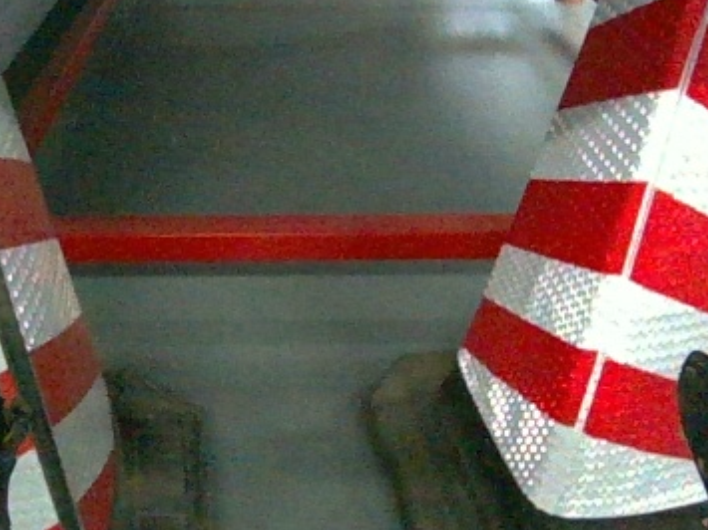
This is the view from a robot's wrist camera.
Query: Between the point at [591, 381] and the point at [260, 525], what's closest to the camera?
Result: point at [591, 381]
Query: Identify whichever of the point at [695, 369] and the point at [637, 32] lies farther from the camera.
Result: point at [637, 32]
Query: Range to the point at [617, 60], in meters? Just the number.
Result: 0.552
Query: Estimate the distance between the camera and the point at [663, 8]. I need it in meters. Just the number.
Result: 0.507
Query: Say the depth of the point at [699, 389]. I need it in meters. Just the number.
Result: 0.104
